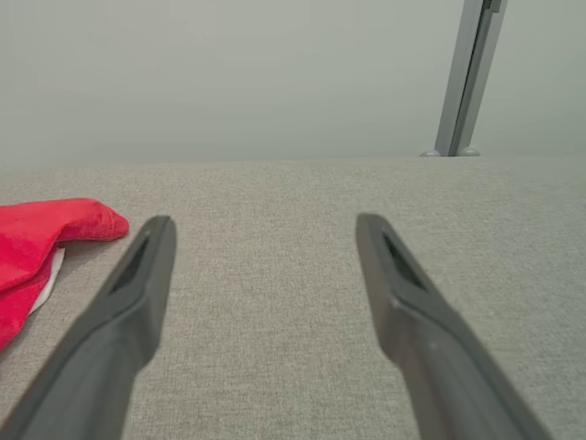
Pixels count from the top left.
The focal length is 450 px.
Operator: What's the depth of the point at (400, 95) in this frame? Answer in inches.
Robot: I'd estimate 29.3 inches.
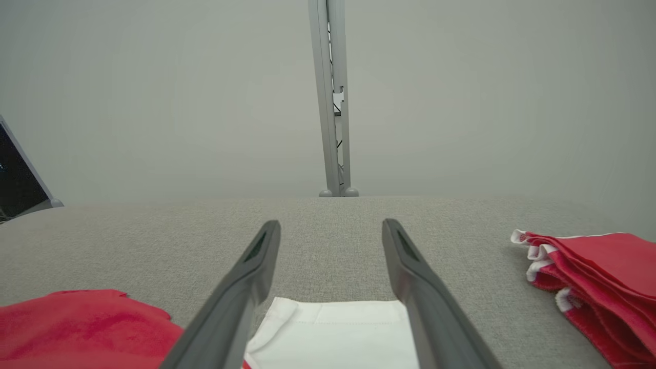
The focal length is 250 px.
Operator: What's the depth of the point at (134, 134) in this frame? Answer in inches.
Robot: I'd estimate 27.6 inches.
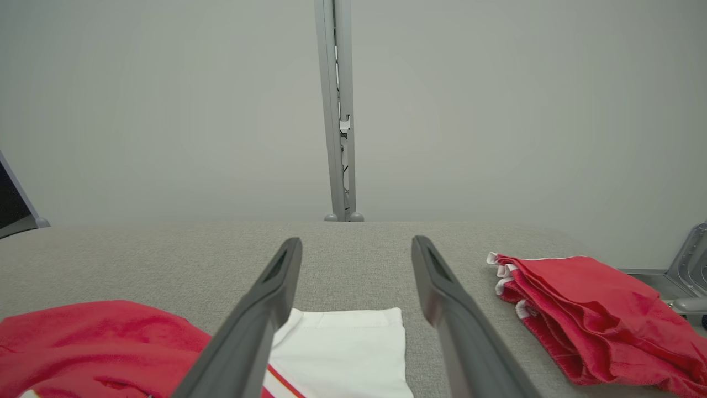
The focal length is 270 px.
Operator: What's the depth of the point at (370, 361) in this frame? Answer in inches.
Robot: I'd estimate 8.8 inches.
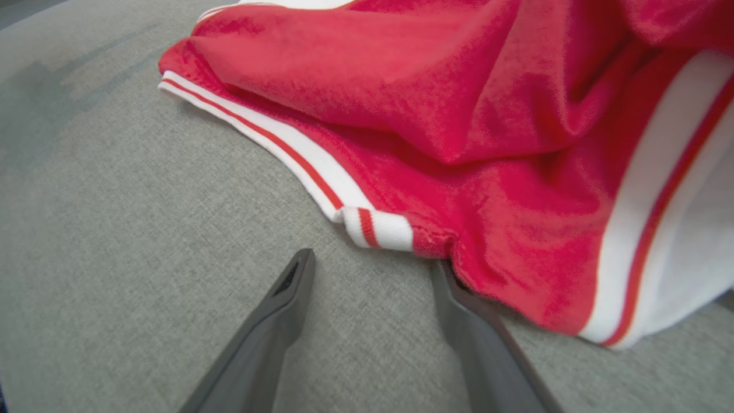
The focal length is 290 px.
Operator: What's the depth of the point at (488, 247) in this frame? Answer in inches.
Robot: I'd estimate 3.5 inches.
